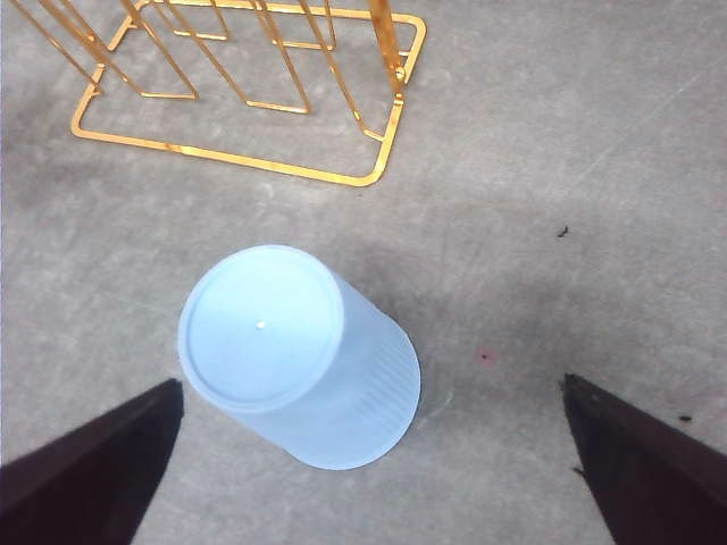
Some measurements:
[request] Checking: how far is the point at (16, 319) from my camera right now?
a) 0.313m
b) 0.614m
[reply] a)
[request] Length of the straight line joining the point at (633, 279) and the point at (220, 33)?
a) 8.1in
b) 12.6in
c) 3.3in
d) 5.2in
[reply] b)
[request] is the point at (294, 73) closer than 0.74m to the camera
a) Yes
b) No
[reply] a)
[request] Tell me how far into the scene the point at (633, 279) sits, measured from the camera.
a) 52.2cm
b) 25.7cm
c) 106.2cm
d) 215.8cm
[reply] b)
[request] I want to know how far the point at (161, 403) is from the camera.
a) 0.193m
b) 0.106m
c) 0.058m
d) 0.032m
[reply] b)
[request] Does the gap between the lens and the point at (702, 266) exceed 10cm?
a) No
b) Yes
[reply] b)
